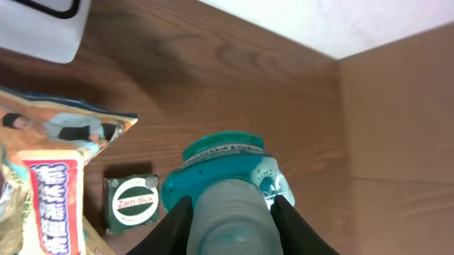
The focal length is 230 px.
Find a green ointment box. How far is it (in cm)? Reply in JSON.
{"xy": [131, 197], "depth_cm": 27.8}
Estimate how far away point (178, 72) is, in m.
0.367
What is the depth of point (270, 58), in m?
0.538
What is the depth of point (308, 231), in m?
0.064
